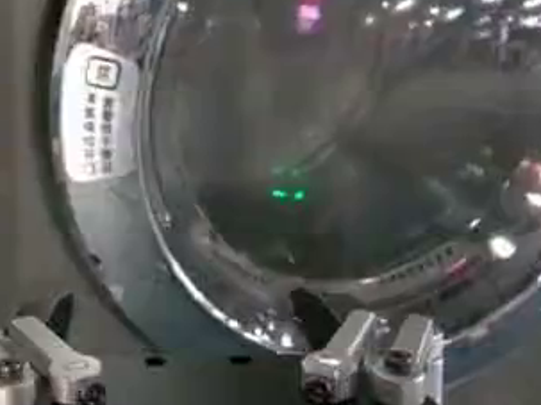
Please tell me the depth of the white label at [95, 111] as seen from the camera. [centimeters]
39.6 cm

Find the distance between the spot at [93, 25] and the camera. [centimeters]
37.8 cm

What's the depth of the spot at [102, 22] in this frame in centimeters?
38.0 cm

Is the spot at [158, 8] nearer the camera than the spot at [34, 270] is?
yes

